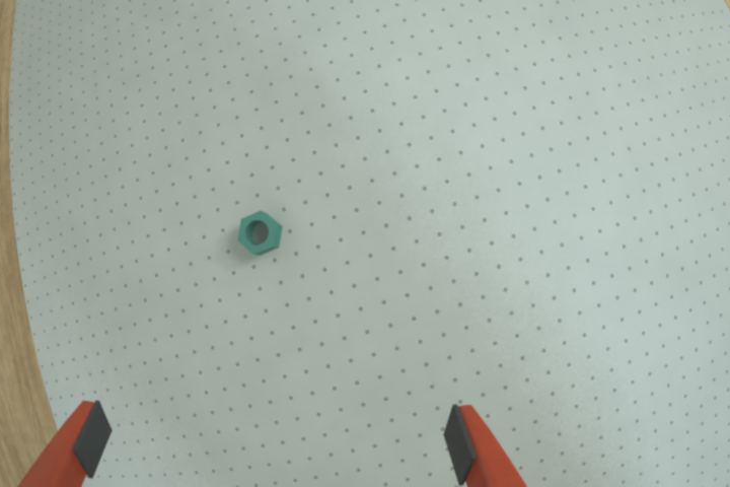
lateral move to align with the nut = 0.037 metres left
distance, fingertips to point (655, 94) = 0.429 metres
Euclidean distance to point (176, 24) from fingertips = 0.433 metres
